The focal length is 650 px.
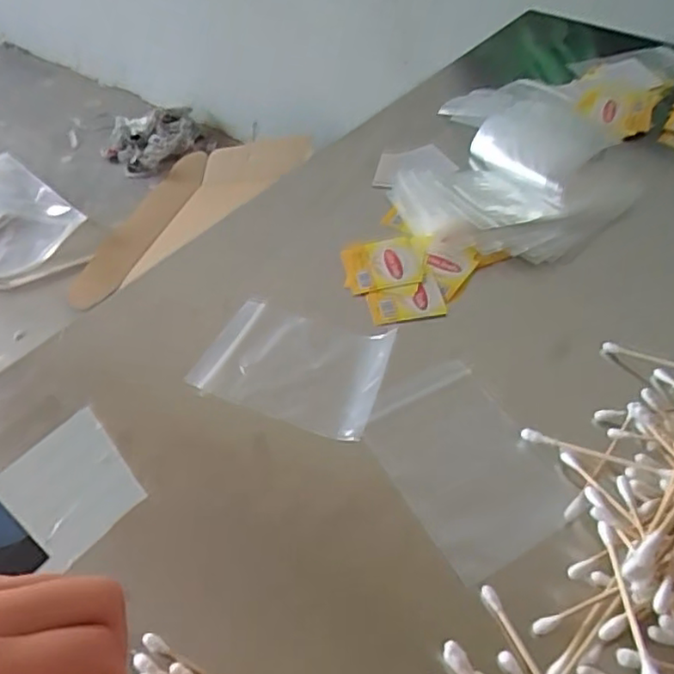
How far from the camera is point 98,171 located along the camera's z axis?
132.6cm

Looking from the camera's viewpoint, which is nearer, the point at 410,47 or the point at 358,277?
the point at 358,277

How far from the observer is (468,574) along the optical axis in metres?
0.265

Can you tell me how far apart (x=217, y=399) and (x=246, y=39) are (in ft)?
3.631

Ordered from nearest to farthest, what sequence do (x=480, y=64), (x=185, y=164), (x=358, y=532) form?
1. (x=358, y=532)
2. (x=480, y=64)
3. (x=185, y=164)

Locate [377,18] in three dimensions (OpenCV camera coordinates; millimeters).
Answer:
(71, -555, 1128)

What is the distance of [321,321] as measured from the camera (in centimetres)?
36.8

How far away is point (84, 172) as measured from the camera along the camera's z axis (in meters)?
1.340

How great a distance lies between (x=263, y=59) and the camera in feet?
4.197

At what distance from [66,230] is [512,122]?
2.971 ft

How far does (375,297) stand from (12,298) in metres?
0.878

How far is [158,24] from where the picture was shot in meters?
1.252

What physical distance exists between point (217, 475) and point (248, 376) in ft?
0.197

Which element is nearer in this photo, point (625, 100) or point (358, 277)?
point (358, 277)

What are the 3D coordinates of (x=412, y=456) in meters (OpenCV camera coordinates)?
(0.035, 0.056, 0.305)

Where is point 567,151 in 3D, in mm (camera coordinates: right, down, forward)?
(157, -126, 441)

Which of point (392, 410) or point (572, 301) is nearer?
point (392, 410)

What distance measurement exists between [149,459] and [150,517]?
0.100 ft

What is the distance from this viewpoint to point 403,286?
385 mm

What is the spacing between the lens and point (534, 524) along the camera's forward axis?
10.92 inches

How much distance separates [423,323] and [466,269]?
0.052 m

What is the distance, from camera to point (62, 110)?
1426mm

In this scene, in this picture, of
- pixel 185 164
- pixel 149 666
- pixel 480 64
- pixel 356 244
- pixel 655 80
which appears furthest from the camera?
pixel 185 164
